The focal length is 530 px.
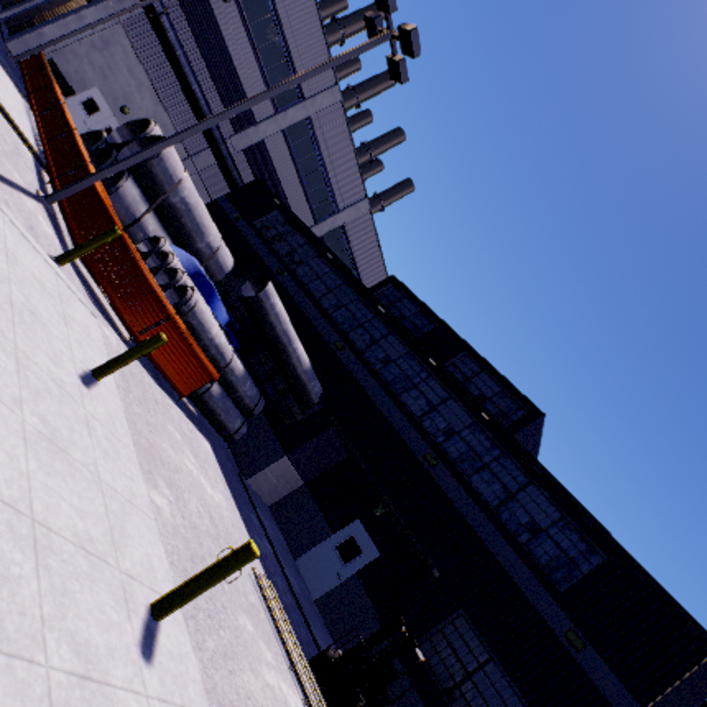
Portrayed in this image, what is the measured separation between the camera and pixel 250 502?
53.0 ft

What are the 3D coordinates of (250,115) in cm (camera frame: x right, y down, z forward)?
(-596, -1388, 3109)

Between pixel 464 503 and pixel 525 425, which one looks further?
pixel 525 425

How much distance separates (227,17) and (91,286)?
2211 centimetres

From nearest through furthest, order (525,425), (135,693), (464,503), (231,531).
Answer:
(135,693) < (231,531) < (464,503) < (525,425)

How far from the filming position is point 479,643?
12753 mm

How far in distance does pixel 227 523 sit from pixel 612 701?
9254mm

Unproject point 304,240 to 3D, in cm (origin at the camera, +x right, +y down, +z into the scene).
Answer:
(-230, -543, 2558)

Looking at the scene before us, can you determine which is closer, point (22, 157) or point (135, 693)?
point (135, 693)

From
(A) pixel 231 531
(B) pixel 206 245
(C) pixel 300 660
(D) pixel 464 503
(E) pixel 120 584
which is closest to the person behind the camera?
(E) pixel 120 584

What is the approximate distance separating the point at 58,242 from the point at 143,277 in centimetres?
189

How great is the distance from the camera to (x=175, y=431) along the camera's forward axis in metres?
11.9

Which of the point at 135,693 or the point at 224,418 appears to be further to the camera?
the point at 224,418

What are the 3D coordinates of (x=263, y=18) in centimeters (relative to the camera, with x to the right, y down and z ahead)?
(-477, -1796, 2860)

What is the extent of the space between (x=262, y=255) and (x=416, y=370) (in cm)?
1080

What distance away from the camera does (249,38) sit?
2869 centimetres

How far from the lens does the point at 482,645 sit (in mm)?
12713

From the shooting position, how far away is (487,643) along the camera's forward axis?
12580 mm

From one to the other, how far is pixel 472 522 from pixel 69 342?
441 inches

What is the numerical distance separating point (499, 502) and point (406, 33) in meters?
12.8

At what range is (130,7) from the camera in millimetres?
23869

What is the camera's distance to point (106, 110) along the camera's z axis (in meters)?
27.6

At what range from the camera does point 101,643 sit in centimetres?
424
